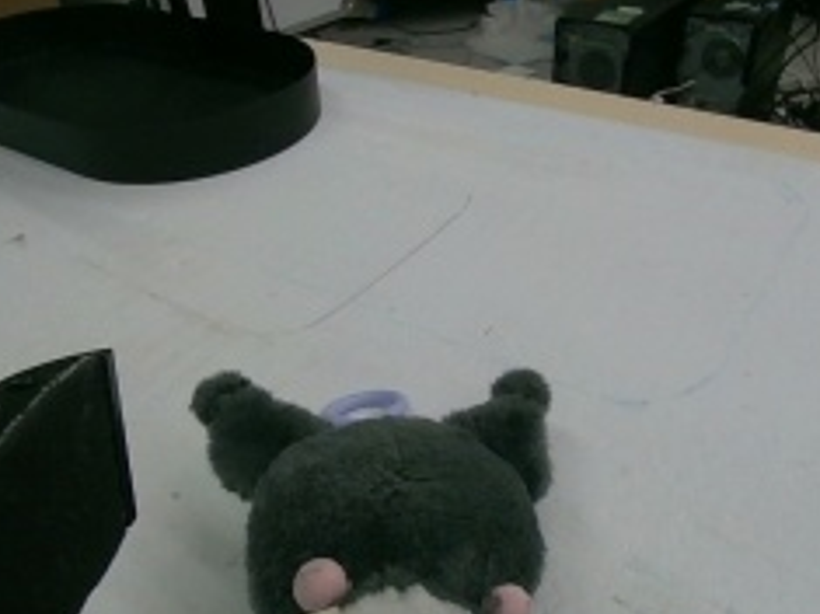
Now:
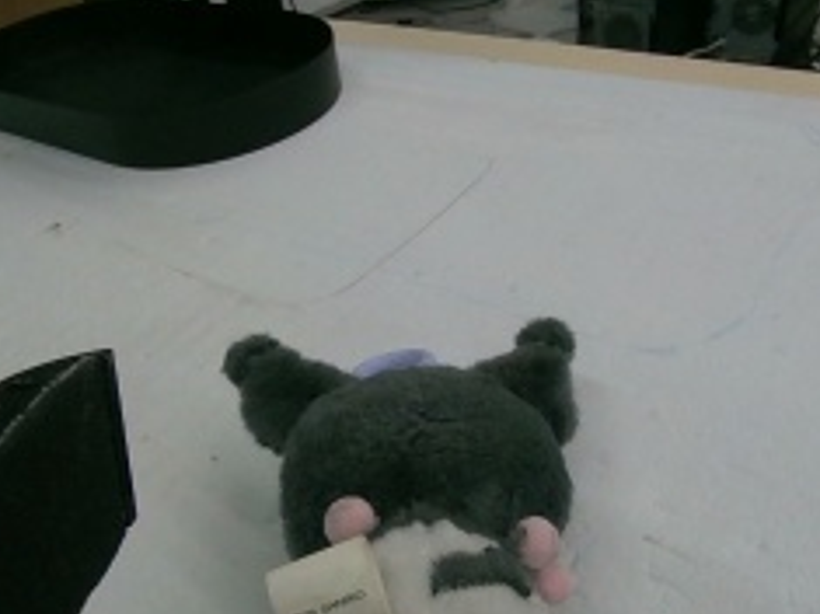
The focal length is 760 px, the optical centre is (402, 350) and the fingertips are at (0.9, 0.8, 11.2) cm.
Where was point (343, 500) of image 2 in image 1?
[314, 562]
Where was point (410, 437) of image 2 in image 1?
[385, 496]
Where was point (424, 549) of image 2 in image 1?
out of view
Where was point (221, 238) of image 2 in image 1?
[192, 261]
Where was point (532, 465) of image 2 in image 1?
[507, 528]
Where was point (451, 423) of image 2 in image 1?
[427, 483]
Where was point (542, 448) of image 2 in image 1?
[518, 510]
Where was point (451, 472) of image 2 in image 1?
[426, 535]
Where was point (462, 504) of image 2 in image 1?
[436, 568]
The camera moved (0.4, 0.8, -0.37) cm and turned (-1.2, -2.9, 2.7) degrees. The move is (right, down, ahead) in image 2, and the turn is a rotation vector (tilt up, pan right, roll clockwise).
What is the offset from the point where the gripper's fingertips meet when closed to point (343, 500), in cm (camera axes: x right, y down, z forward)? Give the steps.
Match in image 1: (314, 562)
Lens distortion: small
Corrected for the turn = (314, 562) rotated by (1.2, 2.9, -2.7) degrees = (363, 547)
Disparity in y = 547 - 500 = 47 px
Pixels from centre = 547 - 350 = 197 px
Depth = (focal length * move down - pixels from centre * move ahead) / disparity = (760 * 0.8 - 197 * (-0.37)) / 47 = (608 - (-72.89)) / 47 = 680.89 / 47 = 14.5 cm
Right of the camera = (x - centre x) * depth / focal length = (343 - 402) * 14.5 / 760 = -1.1 cm
Down from the camera = (y - centre y) * depth / focal length = (500 - 350) * 14.5 / 760 = 2.9 cm
From the fingertips = (right, down, depth) - fingertips = (-1.1, 2.9, 14.5) - (0.9, 0.8, 11.2) = (-2.0, 2.1, 3.3) cm
Would closing now pinch that exact spot? no
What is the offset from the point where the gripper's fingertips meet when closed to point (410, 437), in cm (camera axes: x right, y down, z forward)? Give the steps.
Match in image 1: (385, 496)
Lens distortion: small
Corrected for the turn = (385, 496) rotated by (1.2, 2.9, -2.7) degrees = (430, 479)
Disparity in y = 479 - 437 = 42 px
Pixels from centre = 479 - 350 = 129 px
Depth = (focal length * move down - pixels from centre * move ahead) / disparity = (760 * 0.8 - 129 * (-0.37)) / 42 = (608 - (-47.73)) / 42 = 655.73 / 42 = 15.6 cm
Right of the camera = (x - centre x) * depth / focal length = (410 - 402) * 15.6 / 760 = 0.2 cm
Down from the camera = (y - centre y) * depth / focal length = (437 - 350) * 15.6 / 760 = 1.8 cm
From the fingertips = (right, down, depth) - fingertips = (0.2, 1.8, 15.6) - (0.9, 0.8, 11.2) = (-0.7, 1.0, 4.4) cm
Would closing now pinch that exact spot? no
